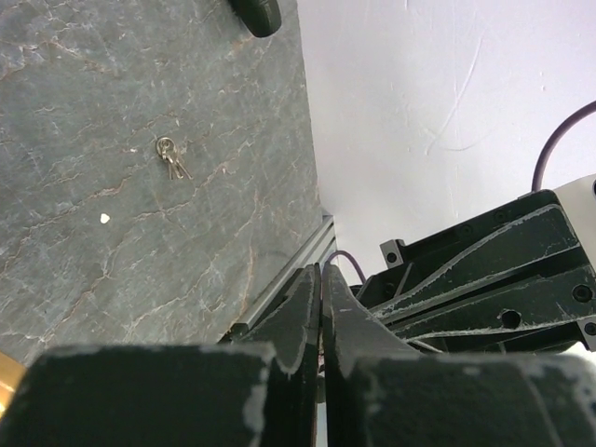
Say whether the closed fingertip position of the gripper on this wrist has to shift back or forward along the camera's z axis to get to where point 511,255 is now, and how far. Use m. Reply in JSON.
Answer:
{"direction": "forward", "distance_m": 0.024}

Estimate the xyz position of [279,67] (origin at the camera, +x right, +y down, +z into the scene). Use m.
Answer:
(-0.024, -0.212, 0.551)

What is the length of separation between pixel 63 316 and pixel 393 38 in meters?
0.606

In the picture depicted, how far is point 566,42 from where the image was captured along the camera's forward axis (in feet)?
1.863

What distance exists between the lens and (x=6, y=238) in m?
0.209

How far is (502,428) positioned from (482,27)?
703mm

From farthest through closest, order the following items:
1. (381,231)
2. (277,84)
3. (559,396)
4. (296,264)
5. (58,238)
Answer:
(381,231) → (296,264) → (277,84) → (58,238) → (559,396)

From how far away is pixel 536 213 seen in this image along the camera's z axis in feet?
0.579

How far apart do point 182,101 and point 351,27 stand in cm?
41.8

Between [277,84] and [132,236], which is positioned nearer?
[132,236]

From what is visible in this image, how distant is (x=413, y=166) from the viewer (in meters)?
0.695

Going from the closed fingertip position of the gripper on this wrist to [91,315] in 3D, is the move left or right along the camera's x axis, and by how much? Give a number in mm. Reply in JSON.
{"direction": "left", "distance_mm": 135}

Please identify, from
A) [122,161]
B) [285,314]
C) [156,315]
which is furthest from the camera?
[156,315]

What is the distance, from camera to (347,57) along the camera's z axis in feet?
2.196

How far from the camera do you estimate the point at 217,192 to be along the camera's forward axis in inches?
15.54

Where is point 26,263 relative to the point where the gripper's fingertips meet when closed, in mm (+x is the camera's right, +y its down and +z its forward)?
(-149, 2, 69)

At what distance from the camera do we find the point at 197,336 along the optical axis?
14.07 inches

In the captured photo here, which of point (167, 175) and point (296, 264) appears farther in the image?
point (296, 264)

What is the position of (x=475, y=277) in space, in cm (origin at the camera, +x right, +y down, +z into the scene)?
(7.8, 2.4, 17.1)

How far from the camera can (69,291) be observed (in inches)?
9.49

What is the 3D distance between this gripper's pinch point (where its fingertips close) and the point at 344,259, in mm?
658

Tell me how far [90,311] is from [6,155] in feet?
0.326

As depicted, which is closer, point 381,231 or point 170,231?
point 170,231

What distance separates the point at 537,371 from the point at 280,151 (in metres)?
0.530

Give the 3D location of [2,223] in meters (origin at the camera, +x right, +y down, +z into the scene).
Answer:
(-0.145, 0.000, 0.208)

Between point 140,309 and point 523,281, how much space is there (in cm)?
24.7

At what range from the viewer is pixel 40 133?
0.744 feet
